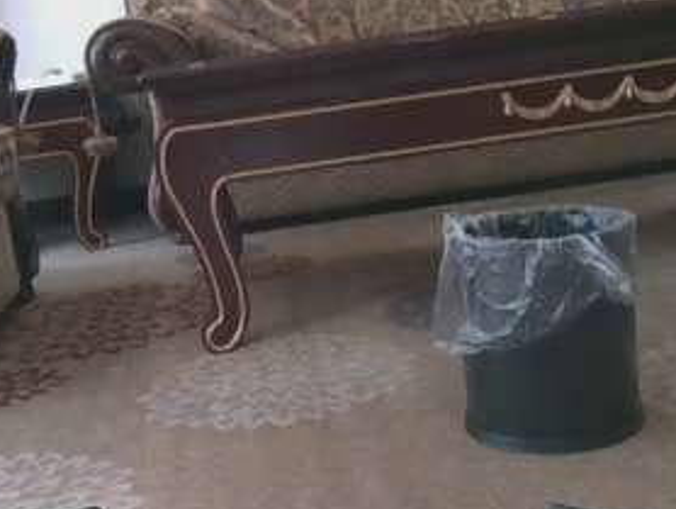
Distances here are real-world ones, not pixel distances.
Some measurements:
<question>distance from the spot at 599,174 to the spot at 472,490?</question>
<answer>2.05 meters</answer>
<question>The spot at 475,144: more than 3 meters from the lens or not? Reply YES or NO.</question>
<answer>NO</answer>
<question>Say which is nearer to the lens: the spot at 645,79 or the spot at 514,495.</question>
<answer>The spot at 514,495</answer>
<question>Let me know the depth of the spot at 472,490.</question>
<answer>1.08 meters</answer>
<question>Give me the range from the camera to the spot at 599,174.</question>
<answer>2.97 meters</answer>
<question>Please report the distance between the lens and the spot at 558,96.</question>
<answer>1.72 meters</answer>
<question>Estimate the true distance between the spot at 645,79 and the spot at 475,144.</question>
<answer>0.33 meters</answer>
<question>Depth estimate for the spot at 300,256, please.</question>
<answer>2.47 meters</answer>
